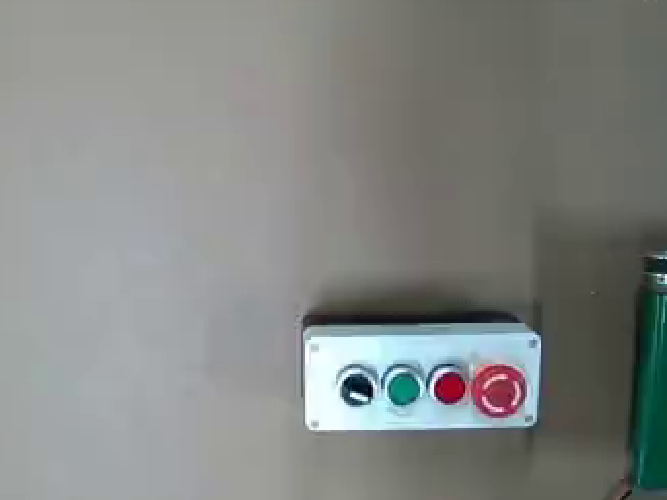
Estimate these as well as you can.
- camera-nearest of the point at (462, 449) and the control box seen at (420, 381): The control box seen at (420, 381).
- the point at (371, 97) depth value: 0.613 meters.
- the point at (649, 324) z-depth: 0.601 meters.
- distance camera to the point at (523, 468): 0.672 meters.
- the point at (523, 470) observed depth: 0.672 meters.
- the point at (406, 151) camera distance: 0.622 meters.
